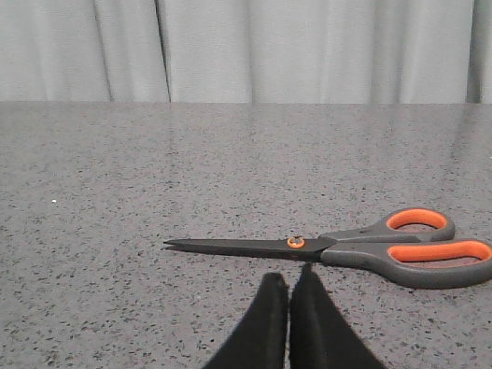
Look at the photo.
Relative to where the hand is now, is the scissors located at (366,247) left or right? Right
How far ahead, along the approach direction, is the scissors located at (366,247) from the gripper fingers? Around 145 millimetres
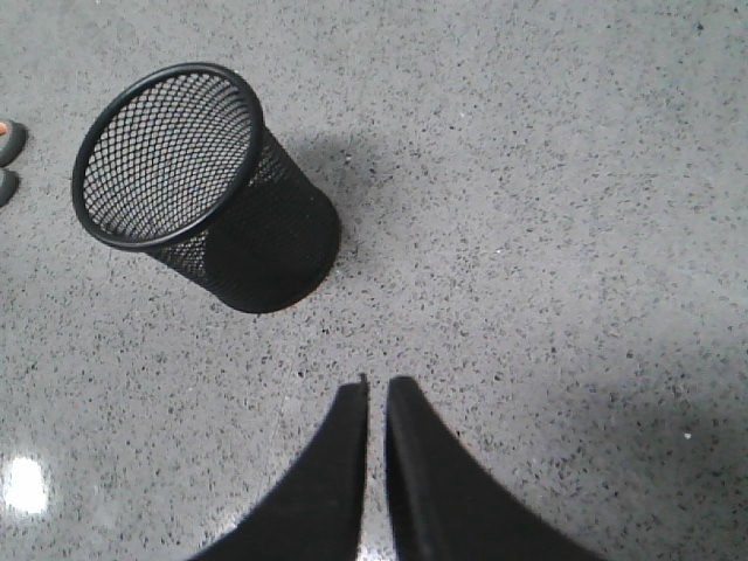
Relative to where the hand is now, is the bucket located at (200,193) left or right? Left
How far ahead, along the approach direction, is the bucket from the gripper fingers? Around 211 millimetres
